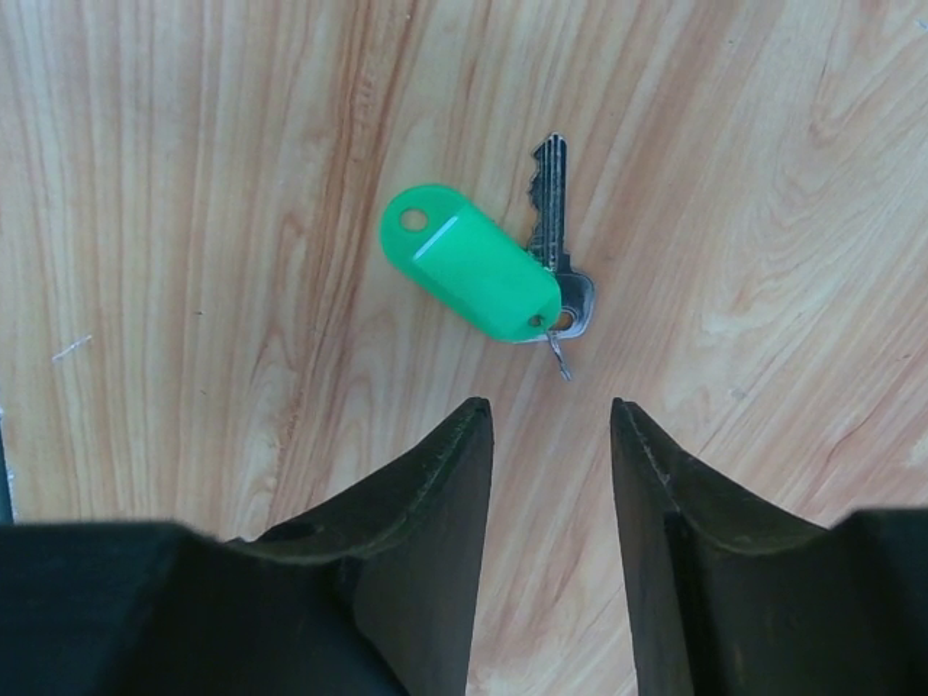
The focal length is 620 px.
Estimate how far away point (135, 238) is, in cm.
12.2
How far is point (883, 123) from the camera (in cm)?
15.2
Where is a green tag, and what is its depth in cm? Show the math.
Location: (447, 245)
Edge pixels: (390, 202), (552, 323)
Apparent size = sqrt((552 - 390)^2 + (323 - 202)^2) = 202 px
Physical size: about 4.8 cm
Distance from the camera = focal length * physical size / apparent size = 620 * 4.8 / 202 = 14.7 cm
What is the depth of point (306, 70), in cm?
11.2
